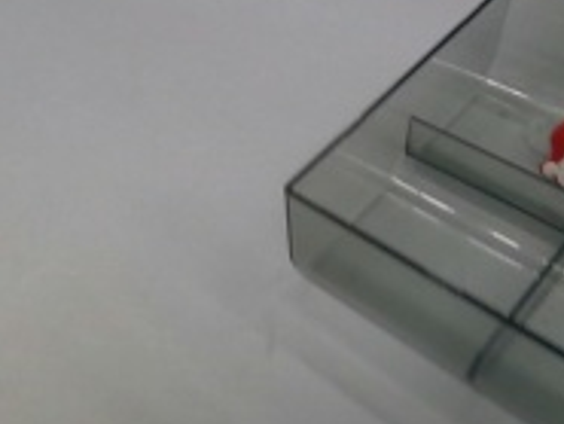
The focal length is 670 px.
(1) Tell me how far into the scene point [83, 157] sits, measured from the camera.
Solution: Around 25.1cm
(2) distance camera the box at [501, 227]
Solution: Around 22.0cm
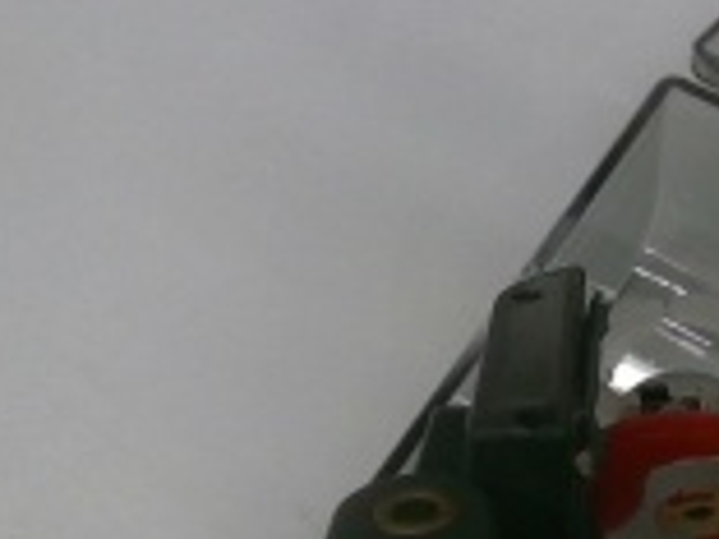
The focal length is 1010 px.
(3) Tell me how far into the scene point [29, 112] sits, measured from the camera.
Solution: Around 21.7cm
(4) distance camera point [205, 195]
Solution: Around 20.0cm
